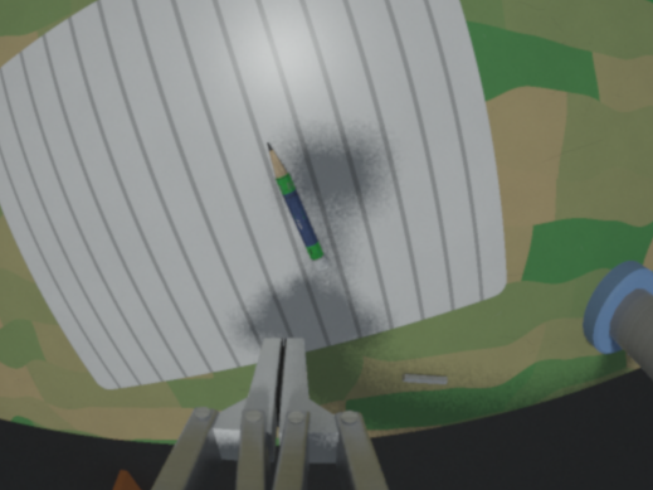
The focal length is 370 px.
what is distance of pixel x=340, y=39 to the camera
0.186 meters
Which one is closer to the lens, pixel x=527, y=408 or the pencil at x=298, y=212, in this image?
the pencil at x=298, y=212
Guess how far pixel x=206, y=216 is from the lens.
0.220 meters
